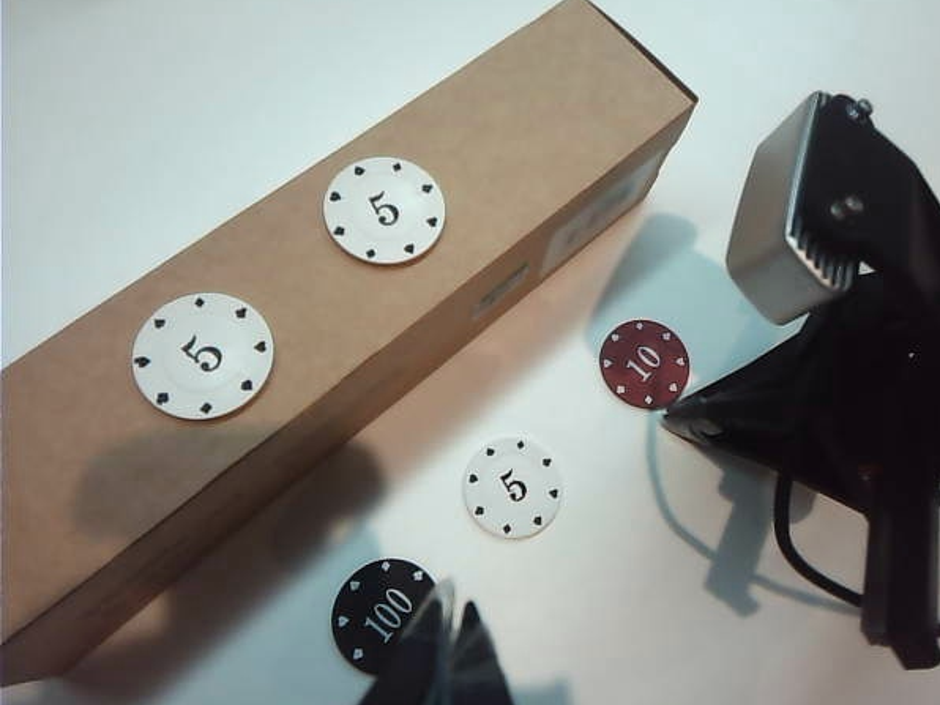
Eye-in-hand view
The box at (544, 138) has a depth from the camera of 0.25 metres.
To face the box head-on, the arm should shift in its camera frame up.
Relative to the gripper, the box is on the right.
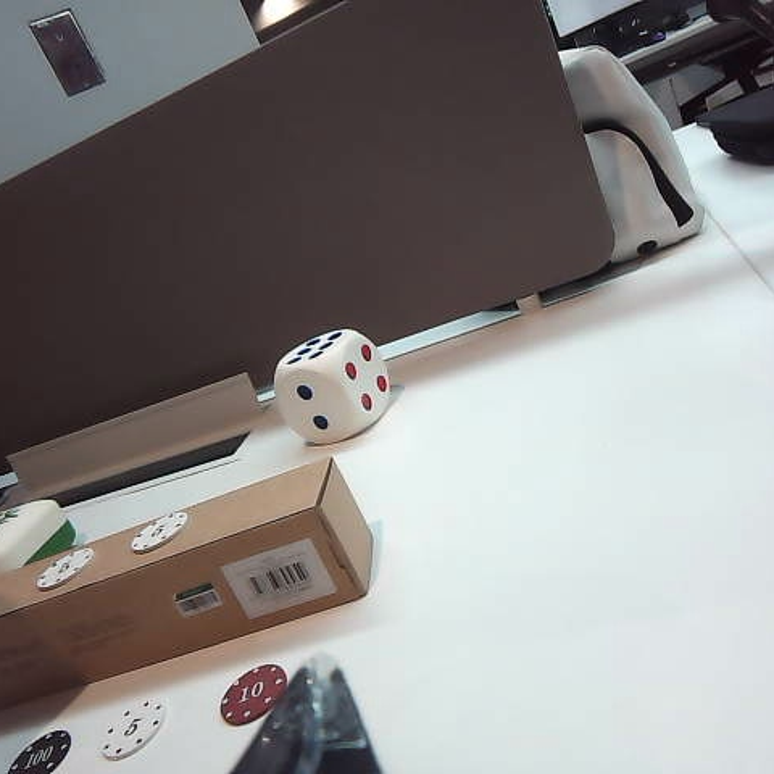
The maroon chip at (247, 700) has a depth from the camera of 0.40 metres.
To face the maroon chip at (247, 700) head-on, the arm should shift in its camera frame down.
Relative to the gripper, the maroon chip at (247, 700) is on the left.
